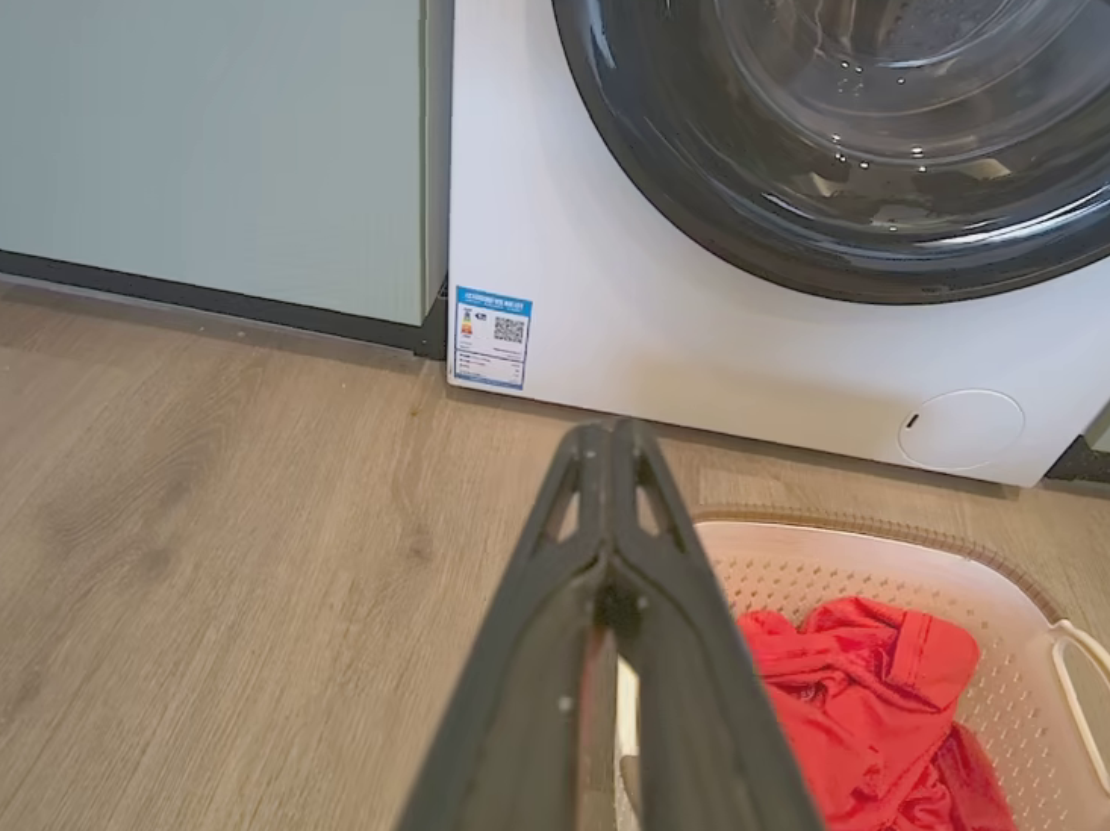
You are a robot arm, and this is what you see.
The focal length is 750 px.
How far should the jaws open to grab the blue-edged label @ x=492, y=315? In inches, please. Looks like 2.7 inches.
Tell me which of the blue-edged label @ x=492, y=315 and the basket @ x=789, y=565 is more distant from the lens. The blue-edged label is further.
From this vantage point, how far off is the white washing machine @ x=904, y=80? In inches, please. Maybe 20.3 inches.
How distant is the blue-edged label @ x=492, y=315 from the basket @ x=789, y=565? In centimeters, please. About 32.7 centimeters apart.
